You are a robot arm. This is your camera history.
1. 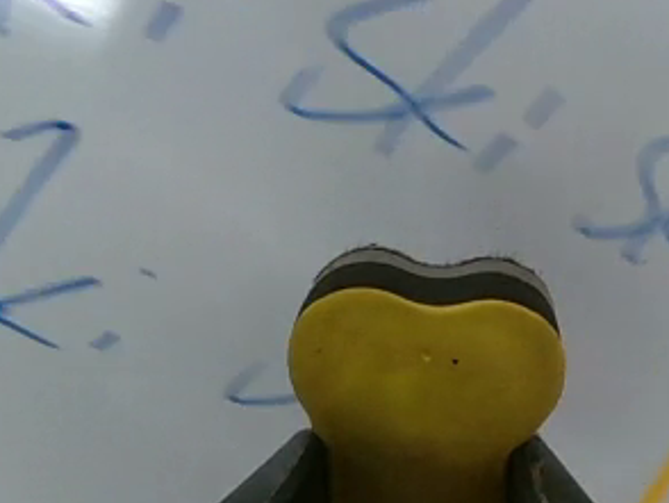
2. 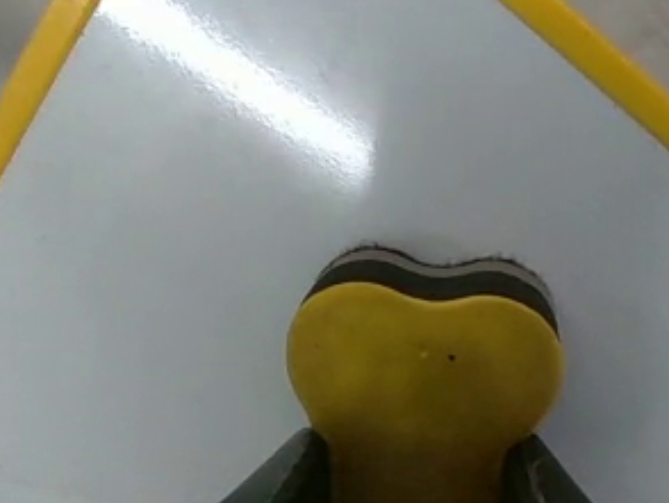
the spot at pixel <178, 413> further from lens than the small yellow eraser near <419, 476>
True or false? true
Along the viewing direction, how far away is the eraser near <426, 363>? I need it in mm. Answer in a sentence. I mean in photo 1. The eraser near <426, 363> sits about 126 millimetres away.
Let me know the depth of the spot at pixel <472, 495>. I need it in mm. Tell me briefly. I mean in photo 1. Maybe 133 millimetres.
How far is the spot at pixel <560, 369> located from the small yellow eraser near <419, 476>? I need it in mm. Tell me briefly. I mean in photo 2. About 27 millimetres.
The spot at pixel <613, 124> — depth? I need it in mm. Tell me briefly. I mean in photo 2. Depth: 128 millimetres.
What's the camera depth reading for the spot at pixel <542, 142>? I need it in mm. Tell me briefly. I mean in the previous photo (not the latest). 219 millimetres or so.
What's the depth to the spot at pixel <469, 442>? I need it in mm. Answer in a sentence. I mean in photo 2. Its depth is about 129 millimetres.
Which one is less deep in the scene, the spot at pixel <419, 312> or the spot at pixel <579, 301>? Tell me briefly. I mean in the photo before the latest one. Closer: the spot at pixel <419, 312>
